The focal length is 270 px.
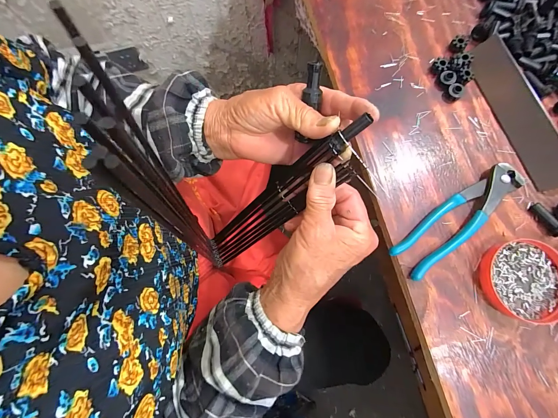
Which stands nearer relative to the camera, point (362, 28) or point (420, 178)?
point (420, 178)

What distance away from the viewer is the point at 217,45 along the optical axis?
861mm

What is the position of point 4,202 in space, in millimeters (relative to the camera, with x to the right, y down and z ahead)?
(-140, -3, 138)

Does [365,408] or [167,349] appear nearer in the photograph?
[167,349]

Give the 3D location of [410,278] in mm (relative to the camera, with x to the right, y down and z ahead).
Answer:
(136, 72, 279)

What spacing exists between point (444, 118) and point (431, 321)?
23.4 cm

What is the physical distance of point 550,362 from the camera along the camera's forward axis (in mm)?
260

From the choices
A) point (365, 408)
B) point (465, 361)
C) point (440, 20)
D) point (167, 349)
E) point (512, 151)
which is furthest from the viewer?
point (365, 408)

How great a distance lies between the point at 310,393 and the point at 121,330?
99.1cm

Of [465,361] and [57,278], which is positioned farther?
[465,361]

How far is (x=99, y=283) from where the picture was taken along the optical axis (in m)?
0.165

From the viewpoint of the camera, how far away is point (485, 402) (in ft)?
0.833

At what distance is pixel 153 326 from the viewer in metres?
0.202

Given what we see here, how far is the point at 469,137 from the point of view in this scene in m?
0.319

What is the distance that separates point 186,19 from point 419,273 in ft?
2.861

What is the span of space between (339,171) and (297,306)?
0.118m

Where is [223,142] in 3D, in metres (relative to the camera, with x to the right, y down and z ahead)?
(-0.053, -0.064, 0.259)

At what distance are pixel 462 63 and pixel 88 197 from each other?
0.417 meters

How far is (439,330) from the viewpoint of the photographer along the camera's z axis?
268 mm

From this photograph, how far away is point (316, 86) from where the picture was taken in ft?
0.740

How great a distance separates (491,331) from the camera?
0.877ft

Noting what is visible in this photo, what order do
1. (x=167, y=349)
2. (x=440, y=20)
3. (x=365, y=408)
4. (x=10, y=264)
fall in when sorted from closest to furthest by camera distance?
1. (x=10, y=264)
2. (x=167, y=349)
3. (x=440, y=20)
4. (x=365, y=408)

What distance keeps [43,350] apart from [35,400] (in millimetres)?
22
